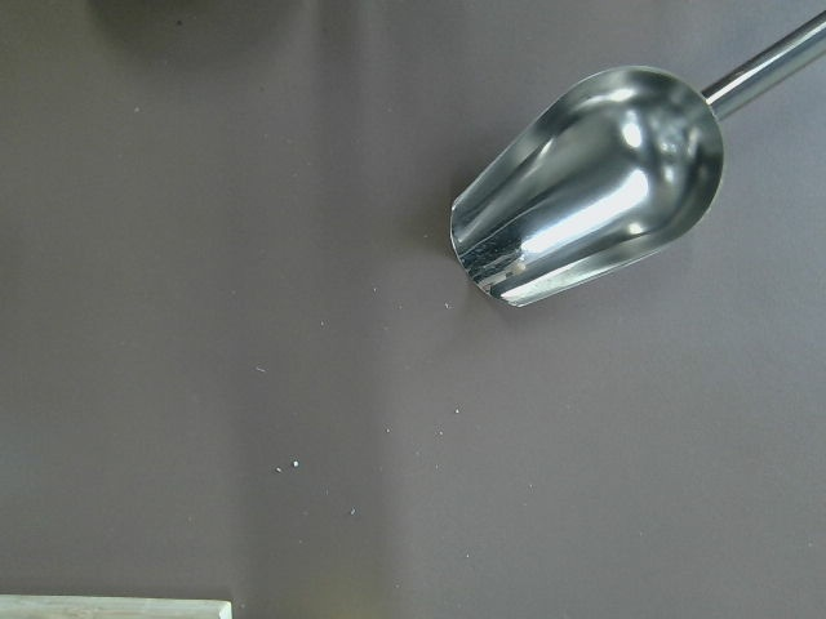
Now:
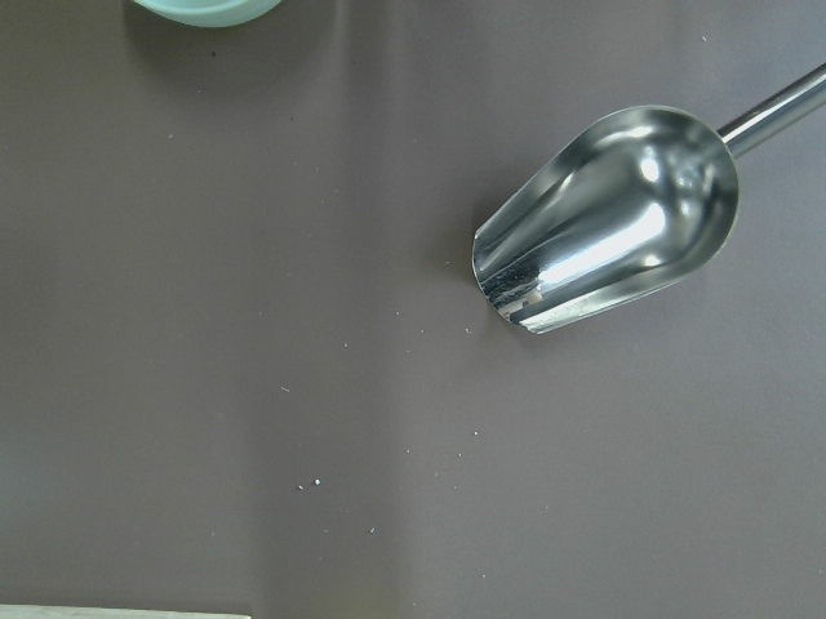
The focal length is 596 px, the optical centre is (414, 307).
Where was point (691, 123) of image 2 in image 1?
[674, 84]
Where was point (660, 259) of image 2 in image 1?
[643, 227]
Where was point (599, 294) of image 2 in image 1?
[581, 265]
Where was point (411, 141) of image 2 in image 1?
[386, 110]
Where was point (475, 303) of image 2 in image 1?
[455, 277]
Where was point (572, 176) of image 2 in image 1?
[551, 142]
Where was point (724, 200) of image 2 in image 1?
[709, 164]
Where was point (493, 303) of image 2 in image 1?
[473, 277]
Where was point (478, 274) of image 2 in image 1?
[456, 246]
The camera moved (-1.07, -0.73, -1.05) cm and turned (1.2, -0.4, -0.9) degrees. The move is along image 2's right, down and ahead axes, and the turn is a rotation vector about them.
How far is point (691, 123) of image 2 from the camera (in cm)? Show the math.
Same point in image 1: (674, 84)
Lens distortion: small
Corrected for the turn = (674, 84) rotated by (-1.2, 0.4, 0.9) degrees = (680, 102)
Disparity in y = 102 - 123 = -21 px
Pixels from centre = 102 - 307 = -205 px
Depth = (focal length × move down - pixels from centre × move ahead) / disparity = (596 × (-0.73) - (-205) × (-1.05)) / (-21) = (-435.08 - 215.25) / (-21) = -650.33 / (-21) = 31.0 cm
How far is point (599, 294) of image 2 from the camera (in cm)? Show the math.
Same point in image 1: (581, 265)
Lens distortion: small
Corrected for the turn = (581, 265) rotated by (-1.2, 0.4, 0.9) degrees = (586, 280)
Disparity in y = 280 - 294 = -14 px
Pixels from centre = 280 - 307 = -27 px
Depth = (focal length × move down - pixels from centre × move ahead) / disparity = (596 × (-0.73) - (-27) × (-1.05)) / (-14) = (-435.08 - 28.35) / (-14) = -463.43 / (-14) = 33.1 cm
